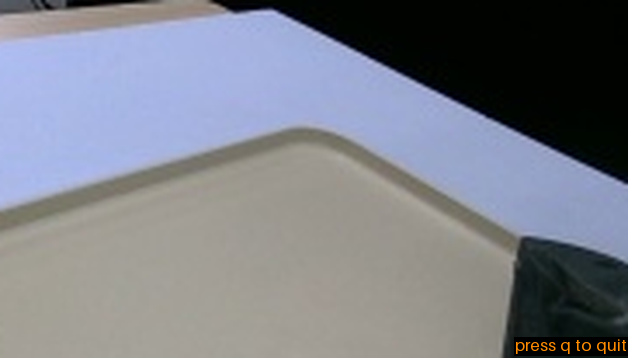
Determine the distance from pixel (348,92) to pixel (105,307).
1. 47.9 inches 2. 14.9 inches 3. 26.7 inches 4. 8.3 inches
2
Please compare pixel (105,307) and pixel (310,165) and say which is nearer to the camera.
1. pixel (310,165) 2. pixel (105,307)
2
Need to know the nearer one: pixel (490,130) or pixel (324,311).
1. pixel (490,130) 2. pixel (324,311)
2
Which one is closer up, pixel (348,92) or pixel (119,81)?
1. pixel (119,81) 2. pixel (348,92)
1
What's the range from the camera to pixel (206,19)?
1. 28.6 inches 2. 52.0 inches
1
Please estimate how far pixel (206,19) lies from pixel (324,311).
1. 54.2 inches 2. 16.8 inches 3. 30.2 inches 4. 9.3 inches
2
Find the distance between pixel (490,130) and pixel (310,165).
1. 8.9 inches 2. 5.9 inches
1
